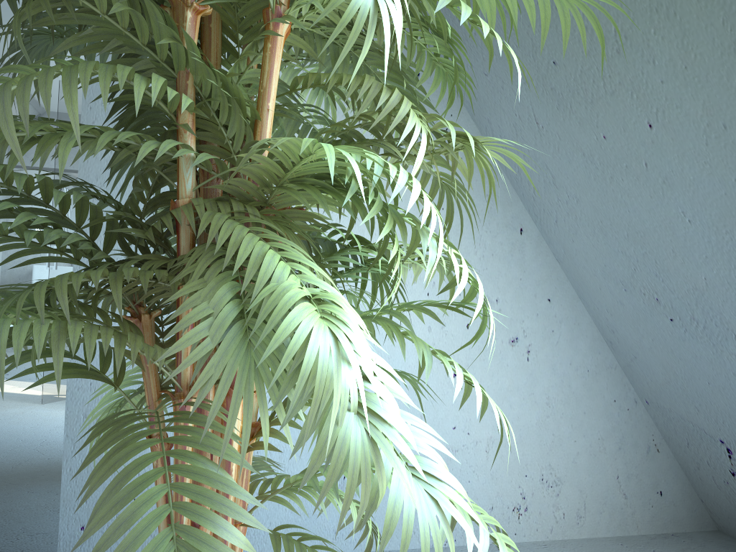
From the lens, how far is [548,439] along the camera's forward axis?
2175 millimetres

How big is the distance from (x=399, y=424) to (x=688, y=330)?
147 cm

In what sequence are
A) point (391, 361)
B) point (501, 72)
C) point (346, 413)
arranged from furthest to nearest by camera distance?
point (391, 361) > point (501, 72) > point (346, 413)

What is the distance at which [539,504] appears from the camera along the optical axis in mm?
2166

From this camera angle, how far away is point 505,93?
1.86 m

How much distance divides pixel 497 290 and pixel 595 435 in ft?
2.07

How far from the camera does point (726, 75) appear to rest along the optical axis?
1.21m

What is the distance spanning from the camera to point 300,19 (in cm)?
86

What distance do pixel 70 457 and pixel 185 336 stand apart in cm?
144

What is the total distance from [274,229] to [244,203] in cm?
8

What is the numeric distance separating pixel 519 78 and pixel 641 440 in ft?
6.16

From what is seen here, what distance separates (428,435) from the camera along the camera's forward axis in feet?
2.26

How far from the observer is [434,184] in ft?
3.53

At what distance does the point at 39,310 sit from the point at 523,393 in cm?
178

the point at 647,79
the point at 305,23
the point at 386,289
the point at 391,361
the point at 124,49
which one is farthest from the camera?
the point at 391,361

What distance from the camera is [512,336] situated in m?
2.14

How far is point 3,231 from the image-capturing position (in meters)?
0.74

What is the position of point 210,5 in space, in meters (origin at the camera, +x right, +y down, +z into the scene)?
(-0.22, -0.37, 0.87)

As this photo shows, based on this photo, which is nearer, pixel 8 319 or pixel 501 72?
pixel 8 319

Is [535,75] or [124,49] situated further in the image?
[535,75]

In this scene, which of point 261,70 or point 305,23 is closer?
point 261,70

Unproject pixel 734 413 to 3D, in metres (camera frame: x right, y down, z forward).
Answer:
(1.05, 0.39, 1.83)

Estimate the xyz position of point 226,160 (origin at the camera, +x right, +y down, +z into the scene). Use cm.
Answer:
(-19, -15, 86)
